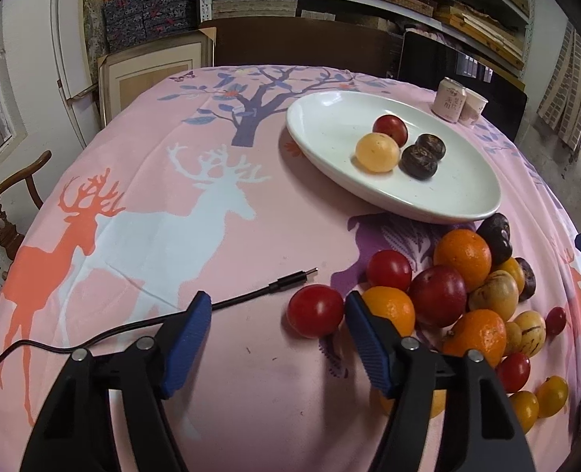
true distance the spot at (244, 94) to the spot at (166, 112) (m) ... 0.127
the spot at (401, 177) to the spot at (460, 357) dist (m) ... 0.189
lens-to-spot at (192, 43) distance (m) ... 0.765
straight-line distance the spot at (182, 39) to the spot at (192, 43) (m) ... 0.064
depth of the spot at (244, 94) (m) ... 0.338
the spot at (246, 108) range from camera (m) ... 0.304
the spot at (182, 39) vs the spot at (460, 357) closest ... spot at (460, 357)
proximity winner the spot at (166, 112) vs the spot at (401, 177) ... spot at (401, 177)
